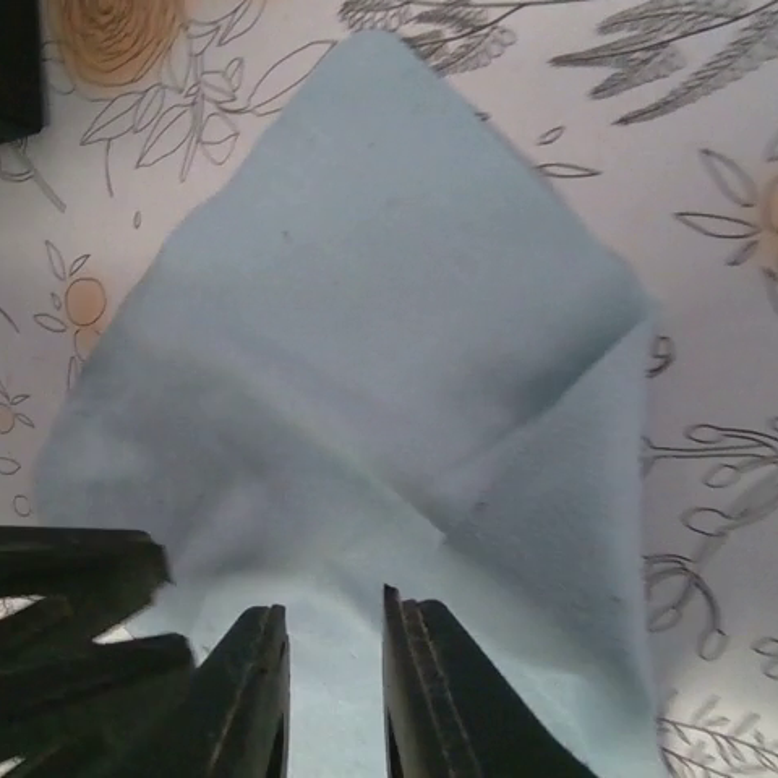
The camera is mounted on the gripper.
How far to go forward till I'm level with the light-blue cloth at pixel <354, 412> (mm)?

That'd be 45 millimetres.

